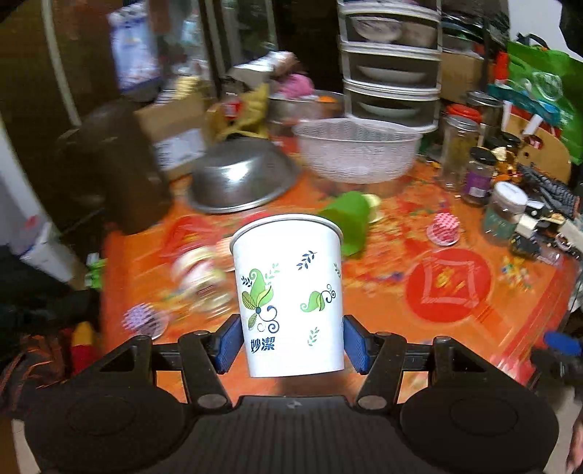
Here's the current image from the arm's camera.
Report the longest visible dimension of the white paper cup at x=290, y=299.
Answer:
About 7.6cm.
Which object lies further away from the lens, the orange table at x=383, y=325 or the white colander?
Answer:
The white colander.
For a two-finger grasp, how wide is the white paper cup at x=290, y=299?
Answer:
About 5.2cm.
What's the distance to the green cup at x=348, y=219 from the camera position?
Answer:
About 32.9cm.
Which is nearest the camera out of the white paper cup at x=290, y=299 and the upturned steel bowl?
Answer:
The white paper cup.
